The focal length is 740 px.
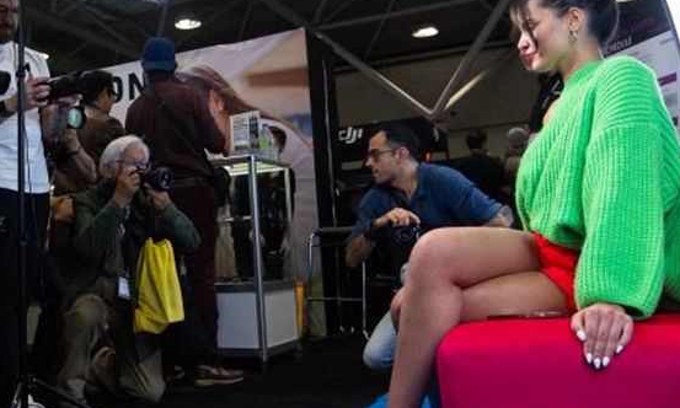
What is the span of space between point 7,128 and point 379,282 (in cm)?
193

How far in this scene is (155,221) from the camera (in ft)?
11.2

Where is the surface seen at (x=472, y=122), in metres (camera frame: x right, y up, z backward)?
(2.13, 1.32, -12.18)

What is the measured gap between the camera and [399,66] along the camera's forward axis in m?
12.6

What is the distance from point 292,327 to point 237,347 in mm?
437

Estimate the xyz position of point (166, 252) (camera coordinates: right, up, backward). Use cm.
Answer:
(-80, -22, -335)

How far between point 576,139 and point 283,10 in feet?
24.5

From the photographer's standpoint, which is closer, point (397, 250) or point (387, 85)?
point (397, 250)

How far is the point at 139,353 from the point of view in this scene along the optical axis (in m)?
3.27

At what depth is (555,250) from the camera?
1.69m

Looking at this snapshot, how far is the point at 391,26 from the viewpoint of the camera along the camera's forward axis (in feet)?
37.0

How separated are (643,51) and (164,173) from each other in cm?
221

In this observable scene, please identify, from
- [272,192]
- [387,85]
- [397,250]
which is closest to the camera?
[397,250]

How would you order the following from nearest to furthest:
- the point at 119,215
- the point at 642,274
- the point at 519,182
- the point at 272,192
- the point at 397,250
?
the point at 642,274 → the point at 519,182 → the point at 119,215 → the point at 397,250 → the point at 272,192

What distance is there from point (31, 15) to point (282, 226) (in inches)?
171

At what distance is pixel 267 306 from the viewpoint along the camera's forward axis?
14.0 feet

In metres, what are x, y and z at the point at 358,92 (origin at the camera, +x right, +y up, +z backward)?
(0.30, 1.91, -12.88)

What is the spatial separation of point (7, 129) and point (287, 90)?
385 cm

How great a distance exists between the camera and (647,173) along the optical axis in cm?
143

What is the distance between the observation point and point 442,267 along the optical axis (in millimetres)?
1601

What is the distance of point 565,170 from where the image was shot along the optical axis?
1.61 m

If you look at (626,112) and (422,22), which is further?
(422,22)
